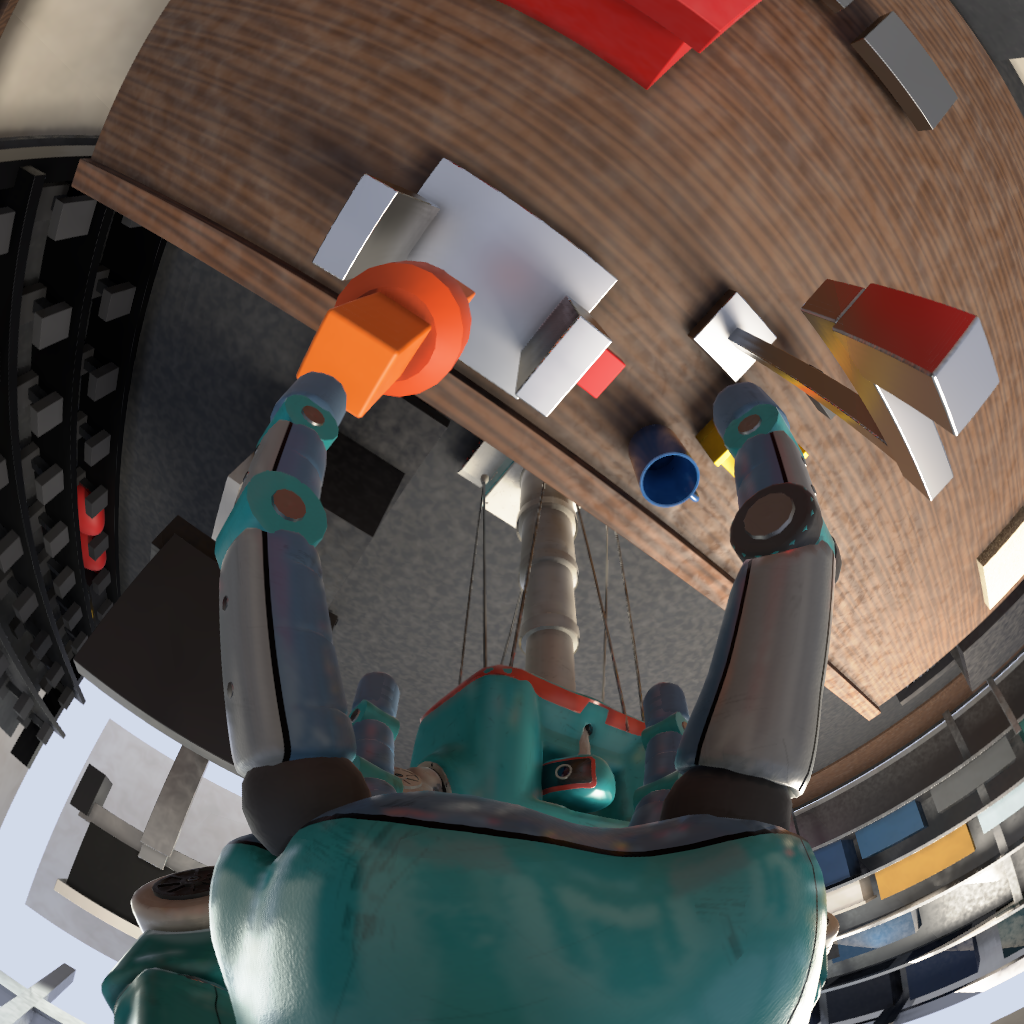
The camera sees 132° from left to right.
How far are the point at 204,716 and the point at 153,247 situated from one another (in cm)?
164.0

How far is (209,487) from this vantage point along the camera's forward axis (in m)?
1.846

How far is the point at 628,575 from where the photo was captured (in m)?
2.001

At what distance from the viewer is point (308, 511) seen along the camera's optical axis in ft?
0.214

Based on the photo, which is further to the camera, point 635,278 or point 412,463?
point 412,463

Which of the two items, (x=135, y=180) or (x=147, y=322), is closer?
(x=135, y=180)

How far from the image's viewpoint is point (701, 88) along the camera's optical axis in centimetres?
37.7

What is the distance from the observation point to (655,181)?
0.470 m

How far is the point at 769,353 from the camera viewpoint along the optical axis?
453mm

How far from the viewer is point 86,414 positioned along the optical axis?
145.1 cm

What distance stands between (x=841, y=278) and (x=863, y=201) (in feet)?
0.483

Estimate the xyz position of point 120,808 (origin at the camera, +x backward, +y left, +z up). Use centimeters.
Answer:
(-352.8, 555.3, -420.6)

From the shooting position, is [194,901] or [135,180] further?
[135,180]

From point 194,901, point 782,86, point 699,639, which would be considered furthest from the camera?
point 699,639

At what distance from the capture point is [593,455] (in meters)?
0.712

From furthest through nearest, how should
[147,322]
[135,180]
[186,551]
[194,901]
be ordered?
[147,322]
[186,551]
[135,180]
[194,901]

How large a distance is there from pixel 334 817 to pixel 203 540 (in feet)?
3.489

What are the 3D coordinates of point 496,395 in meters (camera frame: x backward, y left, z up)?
(-0.665, 0.024, 0.178)

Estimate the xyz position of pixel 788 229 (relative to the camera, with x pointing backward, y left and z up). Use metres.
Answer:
(-0.479, -0.411, 0.420)

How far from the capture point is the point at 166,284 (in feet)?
4.244

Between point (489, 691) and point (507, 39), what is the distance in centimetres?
90.5

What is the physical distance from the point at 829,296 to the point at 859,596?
103.0 cm

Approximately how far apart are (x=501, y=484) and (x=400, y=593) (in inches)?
38.00
